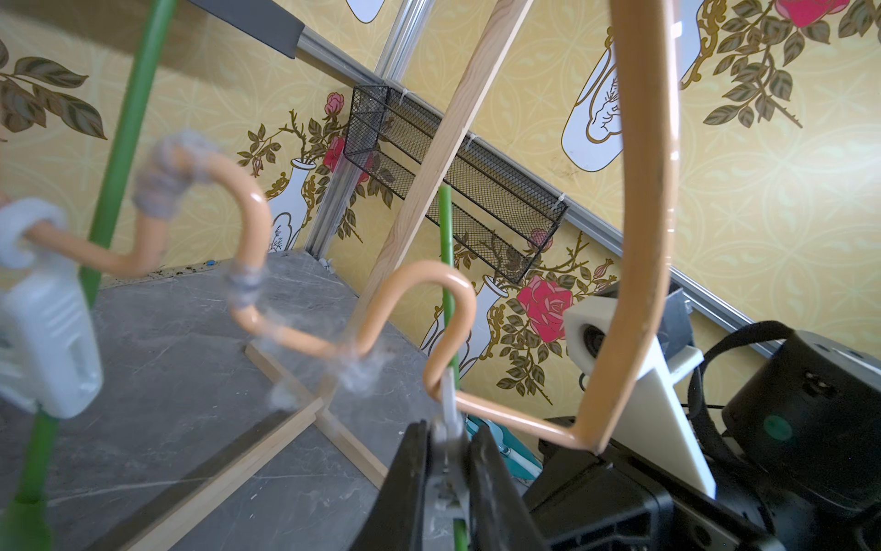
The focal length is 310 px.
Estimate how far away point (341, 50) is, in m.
0.55
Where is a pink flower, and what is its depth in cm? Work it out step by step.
Pixel: (543, 297)
Endpoints: (534, 329), (557, 284)
Span in the image = sqrt((557 - 534)**2 + (329 - 284)**2) = 51 px
Real span ~ 10.0 cm
Distance from the camera = focal length * real span / span in the image = 310 * 10.0 / 51 = 60.8 cm
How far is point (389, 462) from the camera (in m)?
0.44
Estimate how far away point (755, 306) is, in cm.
50.2
